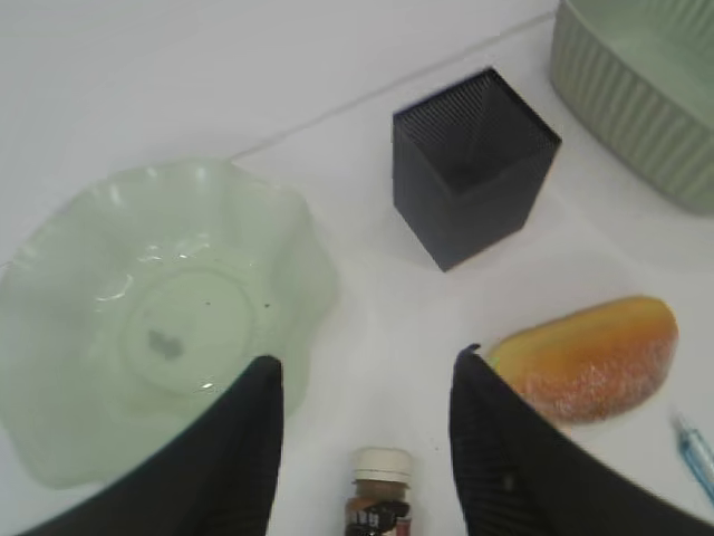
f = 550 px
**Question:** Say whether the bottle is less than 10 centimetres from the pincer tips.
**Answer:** No.

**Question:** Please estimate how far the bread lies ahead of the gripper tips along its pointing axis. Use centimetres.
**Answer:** 15.6

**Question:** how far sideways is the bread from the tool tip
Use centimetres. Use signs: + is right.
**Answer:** 12.0

